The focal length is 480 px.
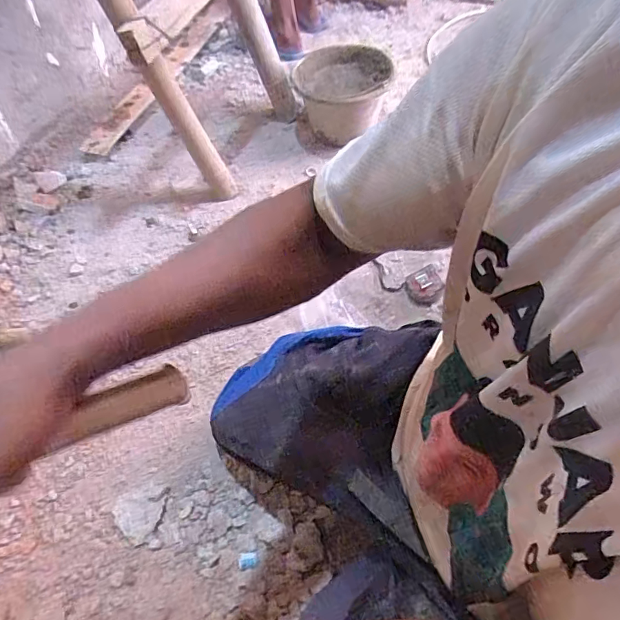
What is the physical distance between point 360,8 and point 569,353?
1.806m

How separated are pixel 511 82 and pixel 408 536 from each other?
0.401m

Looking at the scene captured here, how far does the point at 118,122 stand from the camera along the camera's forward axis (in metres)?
1.318

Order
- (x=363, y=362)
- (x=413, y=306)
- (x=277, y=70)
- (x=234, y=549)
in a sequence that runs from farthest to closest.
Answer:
(x=277, y=70) → (x=413, y=306) → (x=234, y=549) → (x=363, y=362)

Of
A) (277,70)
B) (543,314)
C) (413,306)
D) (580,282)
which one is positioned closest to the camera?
(580,282)

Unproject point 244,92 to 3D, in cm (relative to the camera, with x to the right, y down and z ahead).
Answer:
(-19.3, -64.6, 143.2)

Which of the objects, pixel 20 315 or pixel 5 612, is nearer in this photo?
pixel 5 612

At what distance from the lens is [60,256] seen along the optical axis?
1095 millimetres

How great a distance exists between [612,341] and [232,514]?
2.281 ft

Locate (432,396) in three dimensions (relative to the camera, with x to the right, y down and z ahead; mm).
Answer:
(112, 79, 439)

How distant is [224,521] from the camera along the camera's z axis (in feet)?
2.496

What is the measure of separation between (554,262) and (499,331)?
0.059 metres

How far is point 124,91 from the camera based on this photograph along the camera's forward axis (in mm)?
1517

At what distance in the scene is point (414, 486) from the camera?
445 mm

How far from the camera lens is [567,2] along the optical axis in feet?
0.690

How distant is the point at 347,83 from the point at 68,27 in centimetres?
79.0

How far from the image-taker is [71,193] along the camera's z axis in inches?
47.77

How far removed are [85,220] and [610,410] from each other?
1.196 metres

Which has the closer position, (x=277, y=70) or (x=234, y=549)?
(x=234, y=549)

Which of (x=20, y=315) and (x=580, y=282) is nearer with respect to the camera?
(x=580, y=282)

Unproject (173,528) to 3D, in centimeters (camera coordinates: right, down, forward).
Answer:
(-21.3, 34.1, 75.1)

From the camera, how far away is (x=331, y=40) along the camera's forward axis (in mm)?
1663

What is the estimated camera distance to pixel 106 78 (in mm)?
1461
